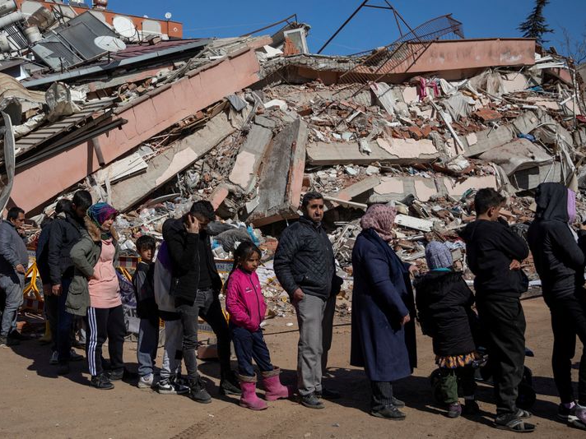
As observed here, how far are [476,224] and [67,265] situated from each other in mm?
3731

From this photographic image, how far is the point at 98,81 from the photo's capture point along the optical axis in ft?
48.1

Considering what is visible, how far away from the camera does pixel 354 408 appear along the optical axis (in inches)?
192

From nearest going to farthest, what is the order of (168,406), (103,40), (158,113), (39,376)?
1. (168,406)
2. (39,376)
3. (158,113)
4. (103,40)

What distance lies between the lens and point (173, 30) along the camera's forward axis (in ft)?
122

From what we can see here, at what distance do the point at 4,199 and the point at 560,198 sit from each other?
8.61m

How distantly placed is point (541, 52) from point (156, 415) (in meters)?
20.0

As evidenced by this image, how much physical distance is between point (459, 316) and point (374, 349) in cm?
69

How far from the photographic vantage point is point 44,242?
6010 mm

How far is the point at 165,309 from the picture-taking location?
16.7 ft

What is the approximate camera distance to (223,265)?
23.9ft

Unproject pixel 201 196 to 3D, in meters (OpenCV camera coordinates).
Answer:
(-1.88, -0.48, 12.72)

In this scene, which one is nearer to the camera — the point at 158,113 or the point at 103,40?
the point at 158,113

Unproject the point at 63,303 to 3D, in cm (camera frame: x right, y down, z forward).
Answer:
(-208, 77, 561)

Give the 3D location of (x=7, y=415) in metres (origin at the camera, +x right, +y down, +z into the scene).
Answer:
(-2.12, 1.46, 4.59)

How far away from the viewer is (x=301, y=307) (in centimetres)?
491

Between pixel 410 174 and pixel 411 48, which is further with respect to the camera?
pixel 411 48

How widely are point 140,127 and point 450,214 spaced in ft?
22.2

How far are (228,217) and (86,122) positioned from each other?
3.34m

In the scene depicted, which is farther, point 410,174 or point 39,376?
point 410,174

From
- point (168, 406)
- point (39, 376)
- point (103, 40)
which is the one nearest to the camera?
point (168, 406)

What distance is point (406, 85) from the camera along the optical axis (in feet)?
58.0

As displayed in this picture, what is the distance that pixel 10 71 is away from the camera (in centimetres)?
1474
